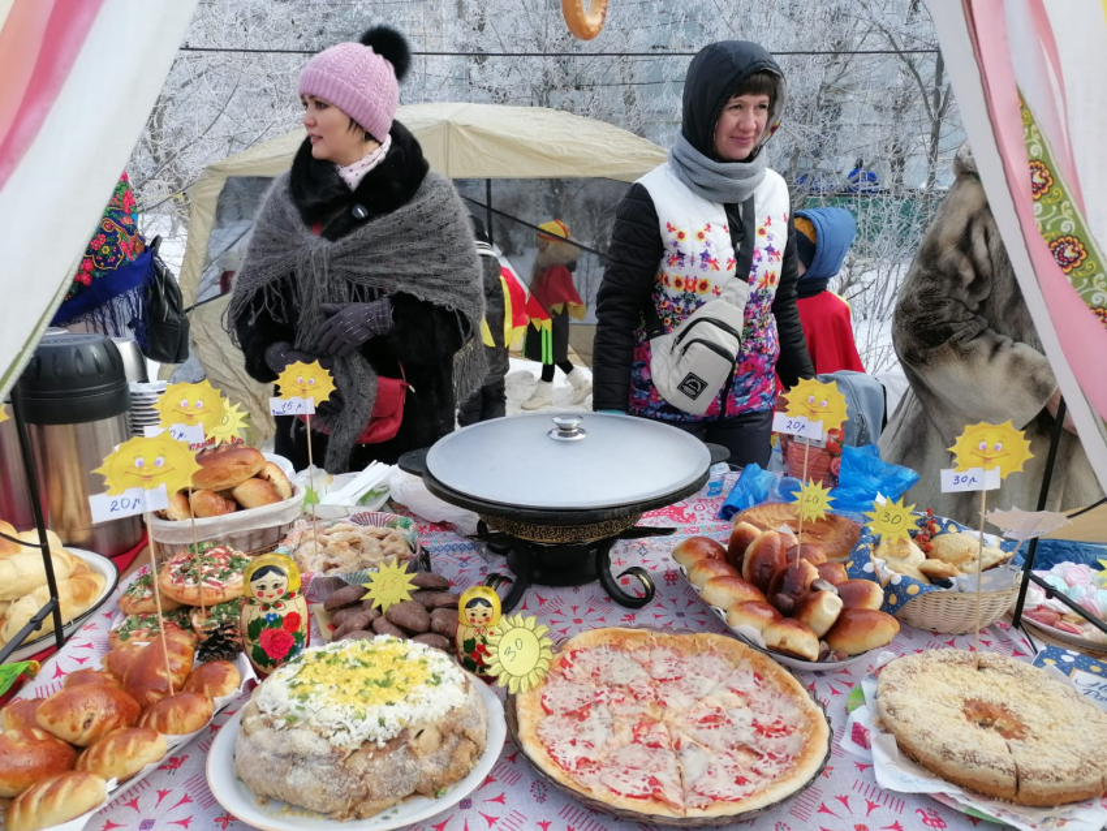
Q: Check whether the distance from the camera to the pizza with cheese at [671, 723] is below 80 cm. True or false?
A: false
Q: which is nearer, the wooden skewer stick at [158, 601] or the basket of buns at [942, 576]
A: Looks like the wooden skewer stick.
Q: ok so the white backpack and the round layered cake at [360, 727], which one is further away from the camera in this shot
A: The white backpack sits farther back.
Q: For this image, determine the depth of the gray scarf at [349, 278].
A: The depth is 191 cm.
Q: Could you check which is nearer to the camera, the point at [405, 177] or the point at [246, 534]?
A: The closer one is the point at [246, 534].
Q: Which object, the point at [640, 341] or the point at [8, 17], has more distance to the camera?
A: the point at [640, 341]
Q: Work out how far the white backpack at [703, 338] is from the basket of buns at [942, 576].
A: Just about 67 cm.
